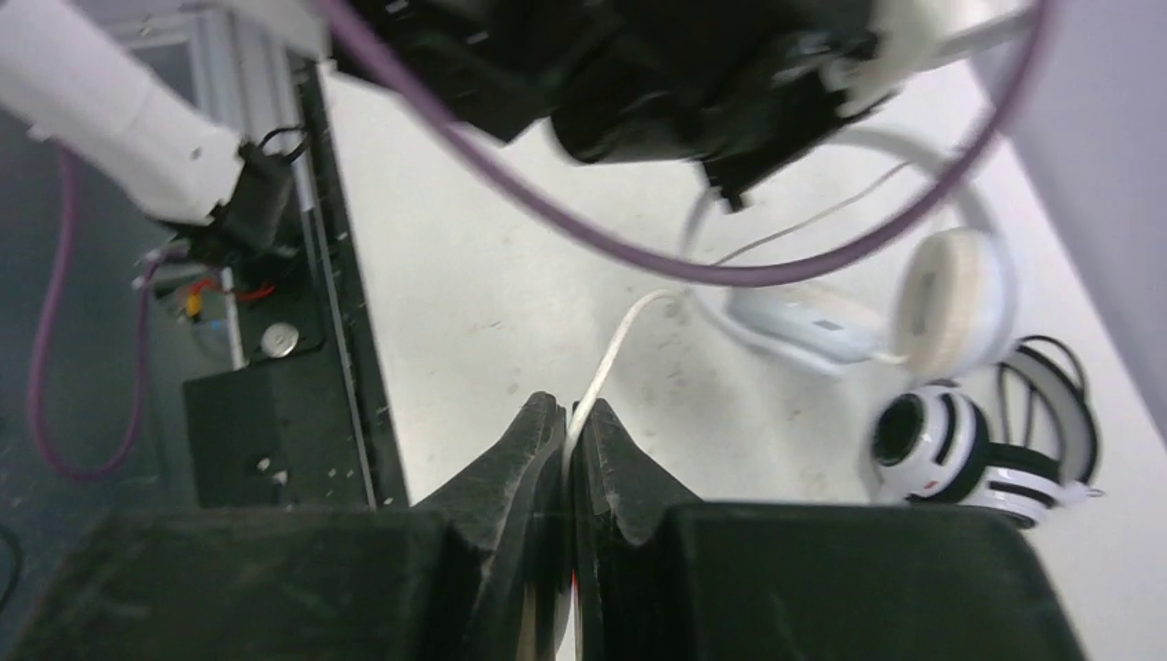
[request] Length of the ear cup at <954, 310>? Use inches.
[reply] 3.3 inches
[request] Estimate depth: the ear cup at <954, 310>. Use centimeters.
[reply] 32.4 centimeters
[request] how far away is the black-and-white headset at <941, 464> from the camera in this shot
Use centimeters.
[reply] 46.0 centimeters
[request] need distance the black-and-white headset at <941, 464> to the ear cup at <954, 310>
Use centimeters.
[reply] 19.5 centimeters
